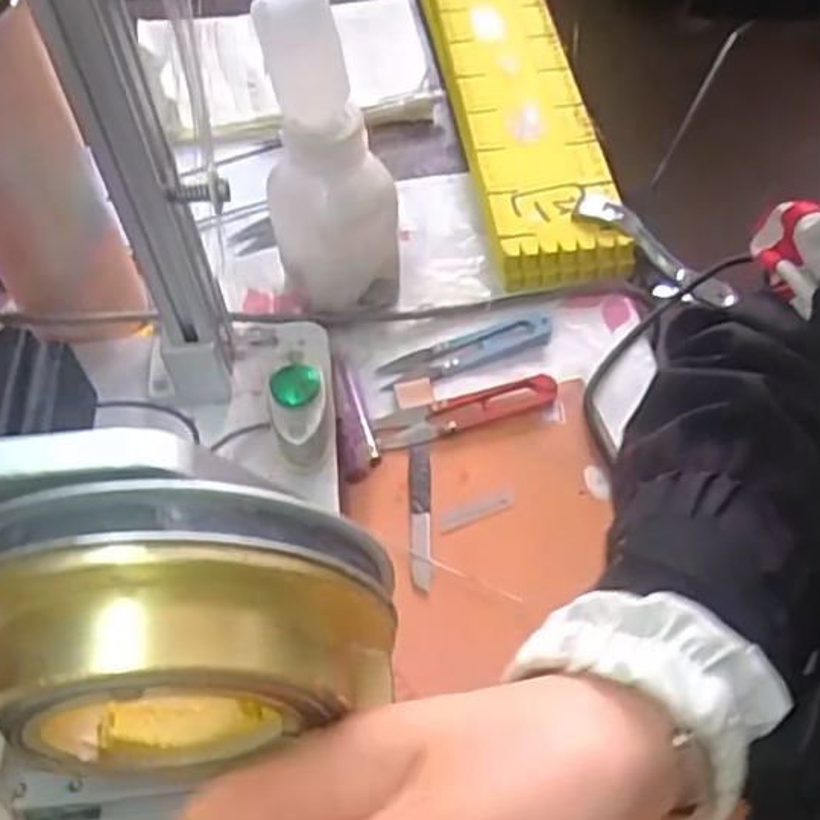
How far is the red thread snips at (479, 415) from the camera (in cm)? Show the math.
Endpoints: (378, 438), (558, 387)
Actual size ≈ 9.9 cm
Apparent size = √((558 - 378)² + (438 - 387)²) = 187 px
Focal length ≈ 850 px
Distance = focal length × actual size / apparent size = 850 × 9.9 / 187 = 45.0 cm
